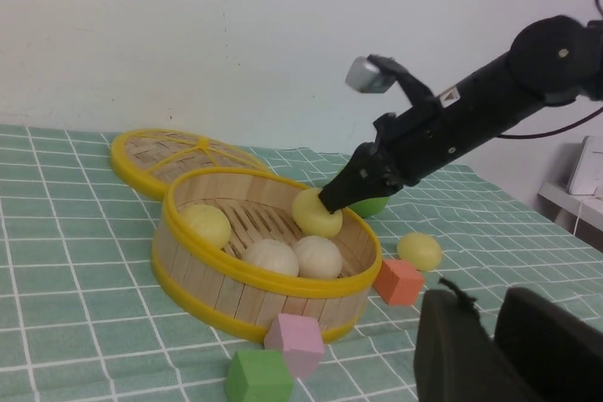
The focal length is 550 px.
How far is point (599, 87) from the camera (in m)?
0.41
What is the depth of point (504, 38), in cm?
106.3
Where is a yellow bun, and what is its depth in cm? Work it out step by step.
Location: (320, 223)
Edges: (296, 195), (335, 234)
Size in the image = √((335 - 296)² + (234 - 195)²) = 55 px
Real size ≈ 6.0 cm
Distance from the camera = focal length · real size / size in the image = 550 · 6.0 / 55 = 60.0 cm
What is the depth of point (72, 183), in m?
0.61
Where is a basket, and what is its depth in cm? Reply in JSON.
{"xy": [154, 154], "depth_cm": 69.5}
